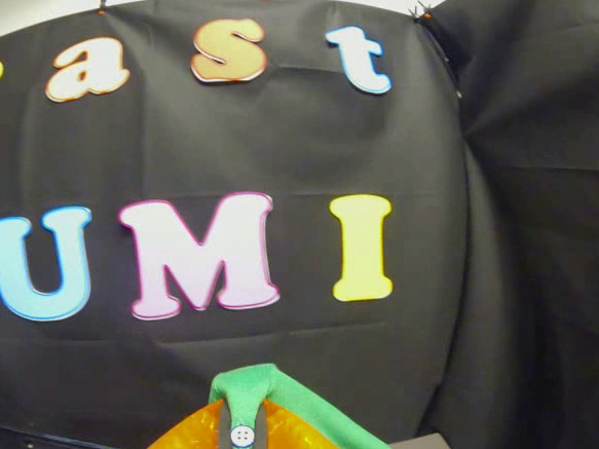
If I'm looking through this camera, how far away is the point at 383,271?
The point at 383,271 sits 35.3 inches from the camera.
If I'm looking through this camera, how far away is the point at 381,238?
The point at 381,238 sits 35.2 inches from the camera.
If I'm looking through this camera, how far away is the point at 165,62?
The point at 165,62 sits 29.5 inches from the camera.
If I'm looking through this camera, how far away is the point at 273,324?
The point at 273,324 sits 32.0 inches from the camera.
